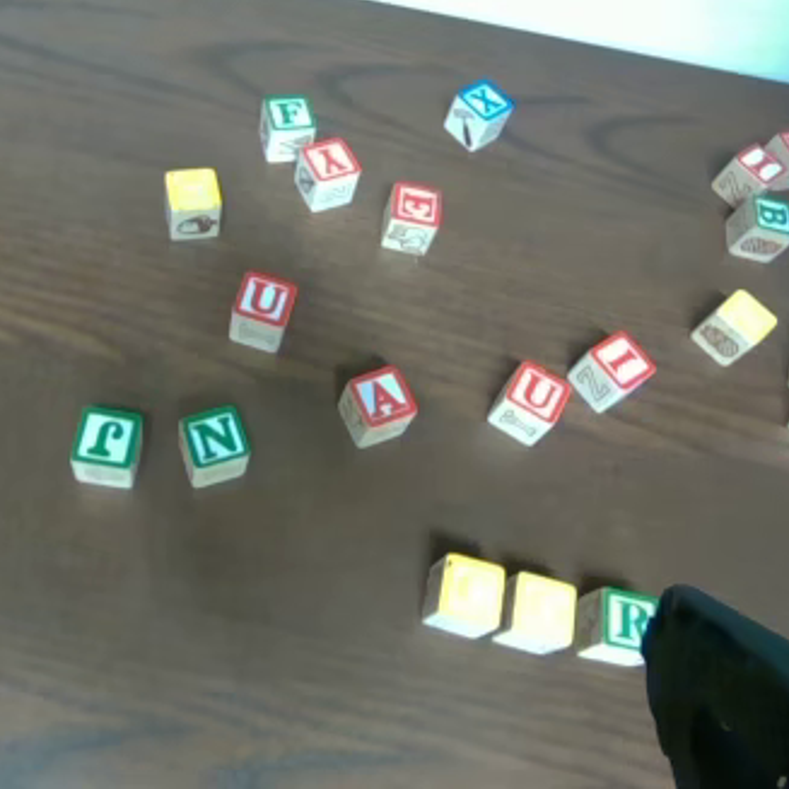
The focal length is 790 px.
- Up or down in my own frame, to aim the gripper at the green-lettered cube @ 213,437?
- Down.
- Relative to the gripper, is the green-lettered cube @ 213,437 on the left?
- Yep.
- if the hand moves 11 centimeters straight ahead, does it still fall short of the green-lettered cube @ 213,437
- Yep.
